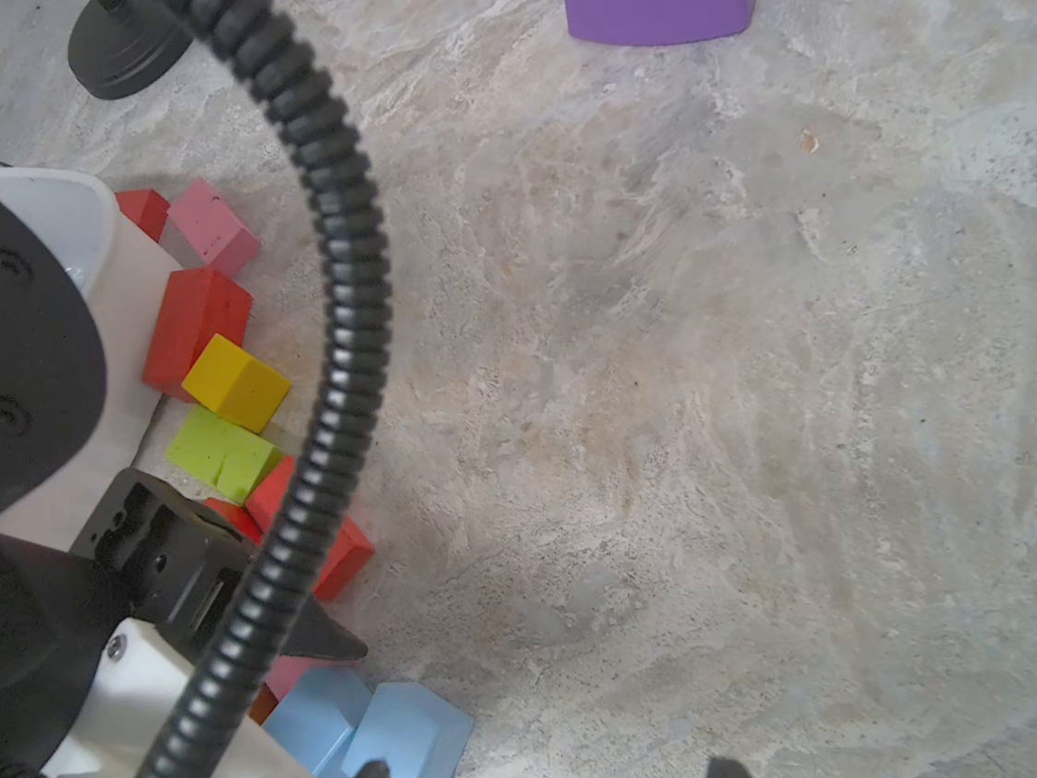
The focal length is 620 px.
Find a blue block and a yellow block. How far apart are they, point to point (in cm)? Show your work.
Blue block: at (412, 732), depth ~ 22.0 cm
Yellow block: at (234, 383), depth ~ 29.6 cm
Offset in the image plane ~ 15.8 cm
Depth offset = 29.6 - 22.0 = 7.6 cm
Total distance = sqrt(offset in the image plane**2 + depth offset**2) = sqrt(15.8**2 + 7.6**2) = 17.5 cm
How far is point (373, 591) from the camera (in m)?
0.272
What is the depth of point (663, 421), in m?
0.256
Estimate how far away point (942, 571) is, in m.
0.210
